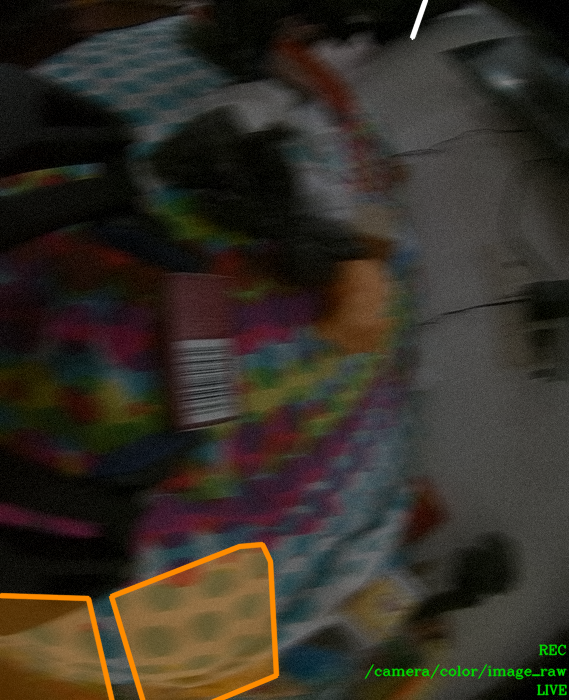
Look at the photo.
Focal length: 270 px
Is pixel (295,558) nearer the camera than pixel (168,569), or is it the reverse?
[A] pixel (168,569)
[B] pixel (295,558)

A

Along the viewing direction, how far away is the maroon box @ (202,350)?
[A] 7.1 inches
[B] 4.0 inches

B

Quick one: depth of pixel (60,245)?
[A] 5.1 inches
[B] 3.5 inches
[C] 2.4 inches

B

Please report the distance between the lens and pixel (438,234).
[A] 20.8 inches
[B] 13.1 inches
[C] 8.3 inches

B

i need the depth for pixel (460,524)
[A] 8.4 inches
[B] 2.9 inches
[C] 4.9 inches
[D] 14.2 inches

A

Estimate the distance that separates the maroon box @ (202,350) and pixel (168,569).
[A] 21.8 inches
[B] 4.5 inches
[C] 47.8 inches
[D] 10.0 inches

B

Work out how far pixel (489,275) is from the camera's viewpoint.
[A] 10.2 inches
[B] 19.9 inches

A

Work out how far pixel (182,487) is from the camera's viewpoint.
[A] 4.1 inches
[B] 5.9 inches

A

